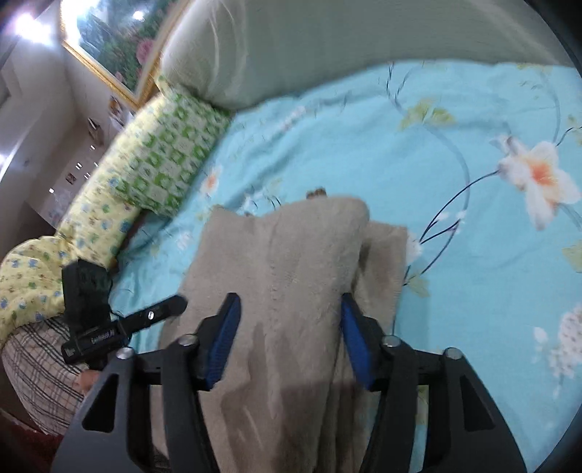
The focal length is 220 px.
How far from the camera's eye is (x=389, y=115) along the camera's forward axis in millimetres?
236

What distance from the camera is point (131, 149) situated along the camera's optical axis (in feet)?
1.743

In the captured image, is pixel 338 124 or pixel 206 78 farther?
pixel 206 78

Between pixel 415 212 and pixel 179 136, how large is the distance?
591 millimetres

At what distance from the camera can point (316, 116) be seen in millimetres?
330

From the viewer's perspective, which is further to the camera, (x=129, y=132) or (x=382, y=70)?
(x=129, y=132)

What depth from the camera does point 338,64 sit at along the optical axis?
1.033 feet

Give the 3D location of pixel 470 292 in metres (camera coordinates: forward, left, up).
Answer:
(0.123, -0.137, -0.039)

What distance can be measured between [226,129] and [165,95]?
0.894 feet

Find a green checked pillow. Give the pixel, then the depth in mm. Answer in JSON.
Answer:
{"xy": [171, 146], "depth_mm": 513}

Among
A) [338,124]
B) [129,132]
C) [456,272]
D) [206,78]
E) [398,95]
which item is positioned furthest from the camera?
[129,132]

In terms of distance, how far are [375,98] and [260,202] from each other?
9.34 inches

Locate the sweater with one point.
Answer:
(291,262)

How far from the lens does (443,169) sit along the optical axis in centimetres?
17.5

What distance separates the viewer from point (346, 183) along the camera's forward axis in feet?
0.806

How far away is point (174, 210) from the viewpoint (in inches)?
22.04

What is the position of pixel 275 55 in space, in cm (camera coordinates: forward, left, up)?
(34.0, 2.4, 37.5)

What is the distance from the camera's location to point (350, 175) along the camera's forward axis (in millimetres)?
247

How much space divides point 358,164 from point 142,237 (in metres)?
0.608
